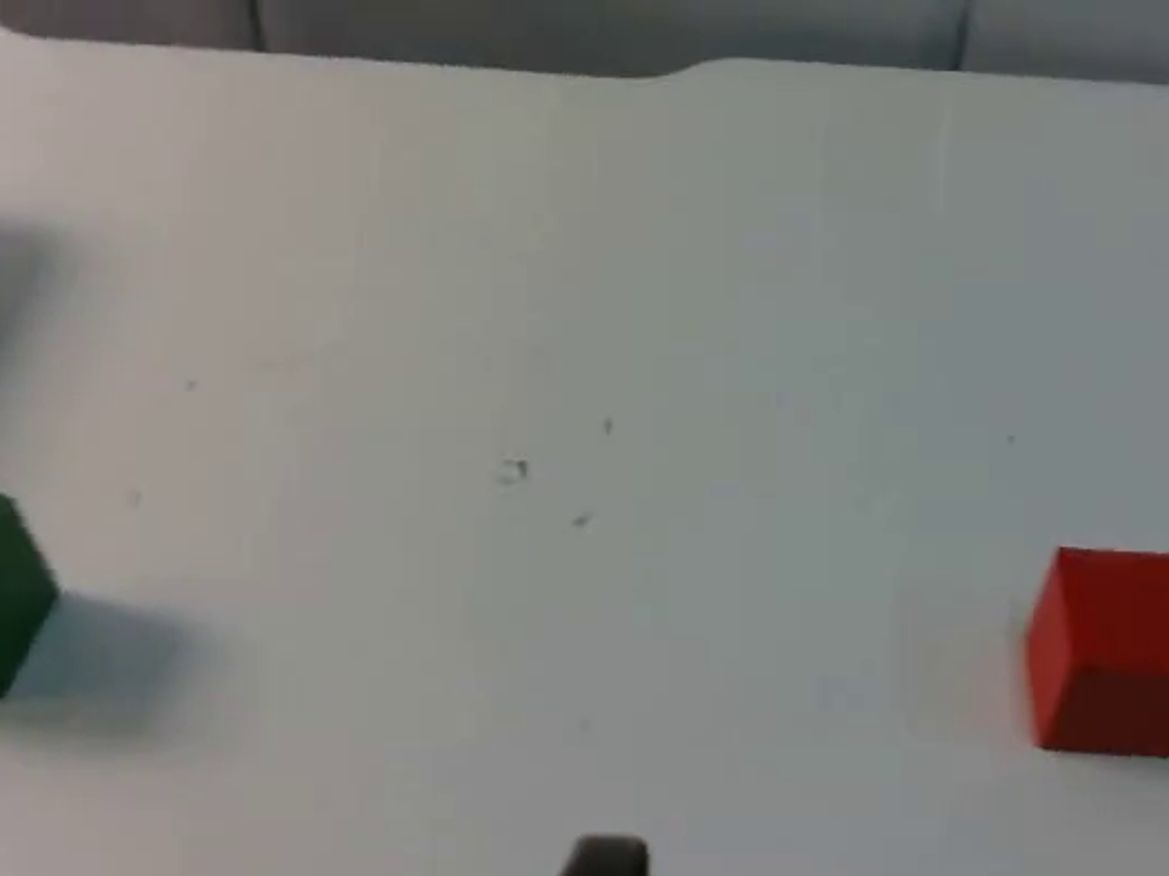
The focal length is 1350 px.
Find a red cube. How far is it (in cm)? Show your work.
Pixel: (1127, 650)
Opposite edges: (1121, 755), (1131, 553)
Span in pixels = sqrt((1131 - 1121)^2 + (755 - 553)^2) = 202 px
Real span: about 6.9 cm
Depth = focal length * real span / span in pixels = 1350 * 6.9 / 202 = 46.1 cm
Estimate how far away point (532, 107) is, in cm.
72.5
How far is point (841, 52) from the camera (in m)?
0.792
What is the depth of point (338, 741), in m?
0.460
